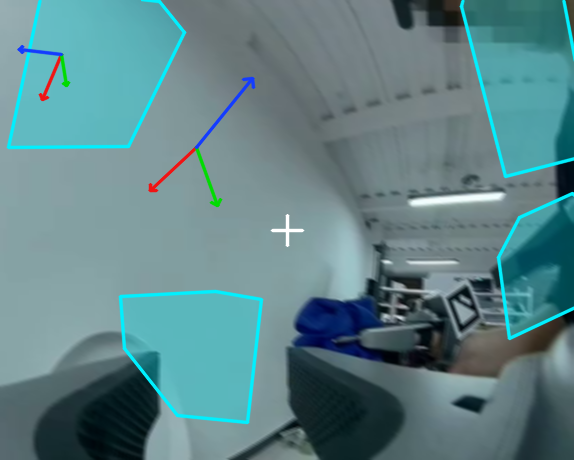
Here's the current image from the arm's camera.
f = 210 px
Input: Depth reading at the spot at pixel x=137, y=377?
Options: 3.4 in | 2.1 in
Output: 2.1 in
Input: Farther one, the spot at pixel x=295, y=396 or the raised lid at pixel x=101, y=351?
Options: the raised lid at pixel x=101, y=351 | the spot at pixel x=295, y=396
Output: the raised lid at pixel x=101, y=351
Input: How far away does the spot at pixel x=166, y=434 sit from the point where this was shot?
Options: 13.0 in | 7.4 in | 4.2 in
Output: 13.0 in
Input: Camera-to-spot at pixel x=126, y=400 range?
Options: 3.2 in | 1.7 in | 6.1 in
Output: 1.7 in
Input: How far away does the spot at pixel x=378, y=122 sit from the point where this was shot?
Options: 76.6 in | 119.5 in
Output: 76.6 in
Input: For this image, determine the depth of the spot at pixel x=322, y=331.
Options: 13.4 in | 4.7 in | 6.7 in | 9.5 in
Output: 9.5 in
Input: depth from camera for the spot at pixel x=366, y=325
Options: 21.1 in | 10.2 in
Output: 10.2 in
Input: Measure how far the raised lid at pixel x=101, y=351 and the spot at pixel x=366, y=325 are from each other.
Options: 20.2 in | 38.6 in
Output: 20.2 in
